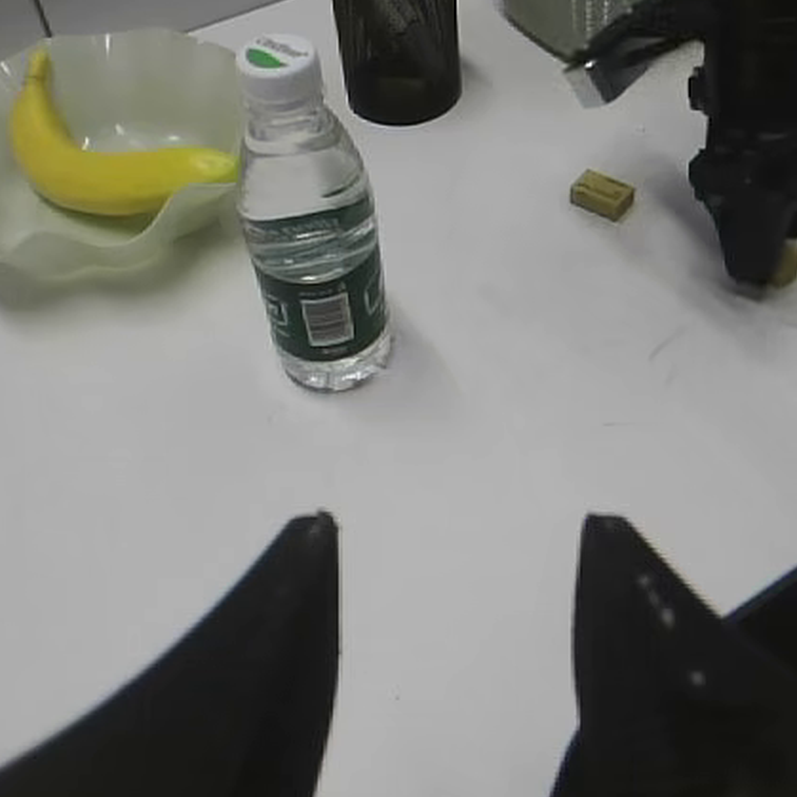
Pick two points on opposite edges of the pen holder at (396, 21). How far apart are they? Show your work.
Physical size ≈ 7.2 cm
Opposite edges: (337, 23), (455, 19)
Apparent size = sqrt((455 - 337)^2 + (23 - 19)^2) = 118 px
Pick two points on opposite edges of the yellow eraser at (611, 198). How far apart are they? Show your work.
Physical size ≈ 3.4 cm
Opposite edges: (575, 183), (631, 207)
Apparent size = sqrt((631 - 575)^2 + (207 - 183)^2) = 61 px
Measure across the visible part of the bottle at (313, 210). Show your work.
Physical size ≈ 5.3 cm
Opposite edges: (244, 230), (371, 194)
Apparent size = sqrt((371 - 244)^2 + (230 - 194)^2) = 132 px
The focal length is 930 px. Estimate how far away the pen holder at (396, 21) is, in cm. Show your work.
Depth = focal length * physical size / apparent size = 930 * 7.2 / 118 = 56.7 cm
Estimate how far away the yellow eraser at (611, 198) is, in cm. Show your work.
Depth = focal length * physical size / apparent size = 930 * 3.4 / 61 = 51.8 cm
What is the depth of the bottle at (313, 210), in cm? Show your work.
Depth = focal length * physical size / apparent size = 930 * 5.3 / 132 = 37.3 cm
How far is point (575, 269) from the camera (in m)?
0.501
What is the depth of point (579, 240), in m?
0.517
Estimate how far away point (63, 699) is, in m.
0.358
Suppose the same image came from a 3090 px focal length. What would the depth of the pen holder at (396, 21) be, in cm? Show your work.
Depth = focal length * physical size / apparent size = 3090 * 7.2 / 118 = 188.5 cm
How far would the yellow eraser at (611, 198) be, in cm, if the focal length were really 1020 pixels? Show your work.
Depth = focal length * physical size / apparent size = 1020 * 3.4 / 61 = 56.9 cm
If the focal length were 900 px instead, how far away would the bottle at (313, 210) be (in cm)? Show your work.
Depth = focal length * physical size / apparent size = 900 * 5.3 / 132 = 36.1 cm
